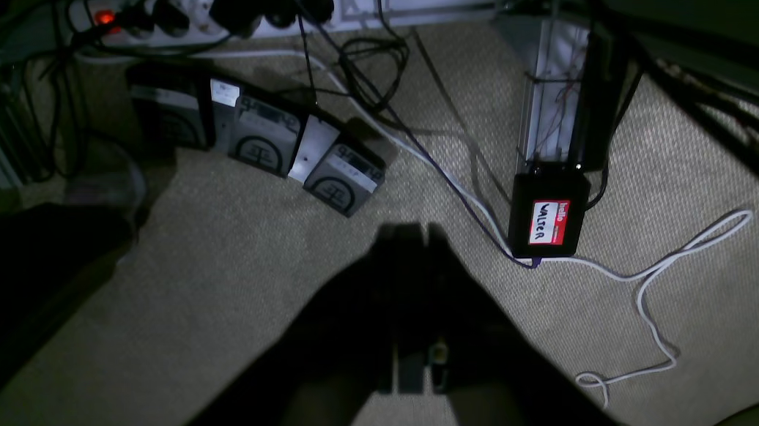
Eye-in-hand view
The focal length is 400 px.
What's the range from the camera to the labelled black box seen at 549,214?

Approximately 22.7 inches.

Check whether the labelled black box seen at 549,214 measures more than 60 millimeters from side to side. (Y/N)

Y.

